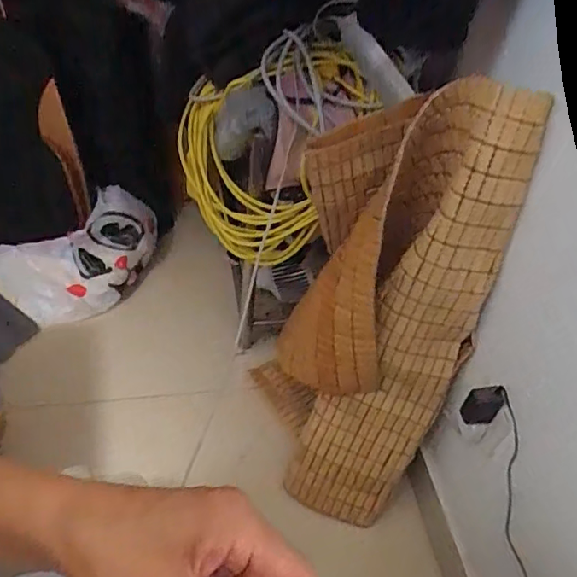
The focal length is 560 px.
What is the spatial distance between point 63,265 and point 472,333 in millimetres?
920

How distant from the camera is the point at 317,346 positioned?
907mm

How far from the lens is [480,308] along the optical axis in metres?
0.803

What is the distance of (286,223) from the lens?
3.087 ft

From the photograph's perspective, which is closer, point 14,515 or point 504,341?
point 14,515

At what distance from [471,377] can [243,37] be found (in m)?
0.715

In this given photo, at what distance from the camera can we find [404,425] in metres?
0.932

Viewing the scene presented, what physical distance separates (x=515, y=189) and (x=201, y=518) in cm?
60.9

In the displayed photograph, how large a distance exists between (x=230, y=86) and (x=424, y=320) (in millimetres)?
493

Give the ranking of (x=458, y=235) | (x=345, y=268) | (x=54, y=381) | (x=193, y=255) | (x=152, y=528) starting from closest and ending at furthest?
(x=152, y=528) < (x=458, y=235) < (x=345, y=268) < (x=54, y=381) < (x=193, y=255)

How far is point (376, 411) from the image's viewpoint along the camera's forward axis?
934mm

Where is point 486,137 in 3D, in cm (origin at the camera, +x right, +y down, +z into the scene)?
(23.6, -18.0, 66.5)

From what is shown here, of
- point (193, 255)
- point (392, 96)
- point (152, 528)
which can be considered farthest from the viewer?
point (193, 255)

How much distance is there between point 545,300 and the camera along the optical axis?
79.7 cm

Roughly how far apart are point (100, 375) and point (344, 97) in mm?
791

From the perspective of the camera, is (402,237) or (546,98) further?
(402,237)

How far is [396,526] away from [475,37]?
80.9 cm

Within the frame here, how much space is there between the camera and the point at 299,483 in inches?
40.13

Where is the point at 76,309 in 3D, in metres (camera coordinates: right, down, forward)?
(-0.488, 0.048, 1.282)

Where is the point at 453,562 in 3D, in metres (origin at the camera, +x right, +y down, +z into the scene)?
(0.275, 0.455, 0.928)

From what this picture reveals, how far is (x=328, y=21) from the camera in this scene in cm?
91.8

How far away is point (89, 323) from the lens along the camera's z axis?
128.1 centimetres
